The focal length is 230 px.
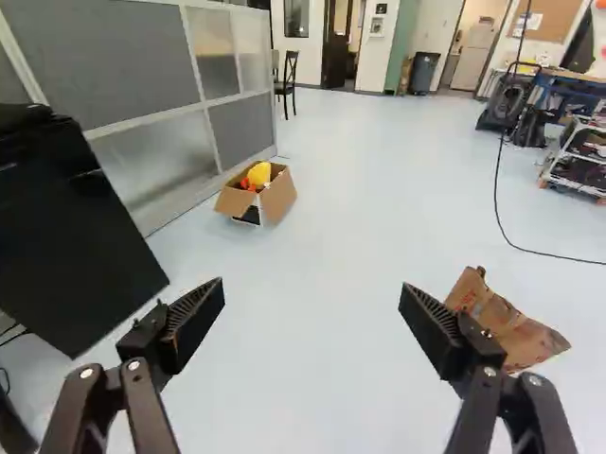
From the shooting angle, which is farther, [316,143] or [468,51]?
[468,51]

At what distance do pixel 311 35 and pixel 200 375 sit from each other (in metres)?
7.340

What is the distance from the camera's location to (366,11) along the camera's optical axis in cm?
488.4

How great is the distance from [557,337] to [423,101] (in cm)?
610.7

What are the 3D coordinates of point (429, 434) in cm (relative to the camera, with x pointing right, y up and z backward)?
(41.3, -68.6, -76.8)

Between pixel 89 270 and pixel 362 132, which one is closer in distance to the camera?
pixel 89 270

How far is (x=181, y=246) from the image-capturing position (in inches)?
56.65

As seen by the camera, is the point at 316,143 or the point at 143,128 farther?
the point at 316,143

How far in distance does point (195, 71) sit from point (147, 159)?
0.647 m

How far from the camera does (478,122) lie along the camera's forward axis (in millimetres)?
3618

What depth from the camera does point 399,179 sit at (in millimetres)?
2229

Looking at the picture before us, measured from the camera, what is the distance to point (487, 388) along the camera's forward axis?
3.74 inches

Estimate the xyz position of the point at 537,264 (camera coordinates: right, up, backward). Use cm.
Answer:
(142.1, -16.5, -138.1)

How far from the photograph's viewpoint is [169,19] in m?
1.184

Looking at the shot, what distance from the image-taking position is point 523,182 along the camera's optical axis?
2267 mm

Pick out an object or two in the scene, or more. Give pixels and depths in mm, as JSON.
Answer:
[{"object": "cardboard box", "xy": [279, 198], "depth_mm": 1621}]

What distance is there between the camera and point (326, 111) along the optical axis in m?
4.397

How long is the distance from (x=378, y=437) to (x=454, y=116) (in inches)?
207.30
